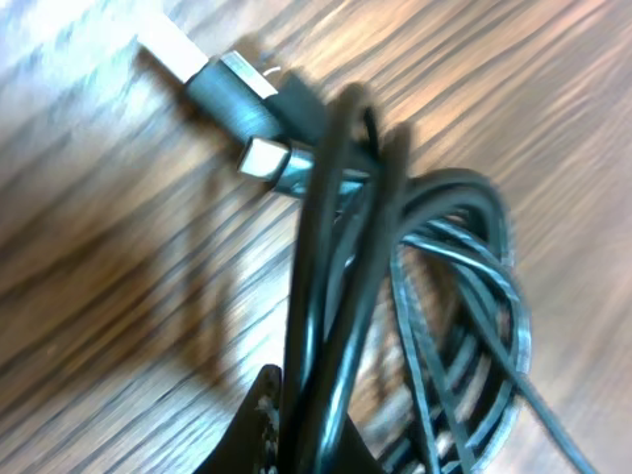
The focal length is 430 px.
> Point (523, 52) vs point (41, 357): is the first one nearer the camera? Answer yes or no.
no
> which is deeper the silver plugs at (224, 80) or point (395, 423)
point (395, 423)
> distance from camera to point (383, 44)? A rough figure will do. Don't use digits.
twelve centimetres
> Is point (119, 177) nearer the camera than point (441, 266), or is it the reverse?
point (119, 177)
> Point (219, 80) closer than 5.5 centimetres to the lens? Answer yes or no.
no
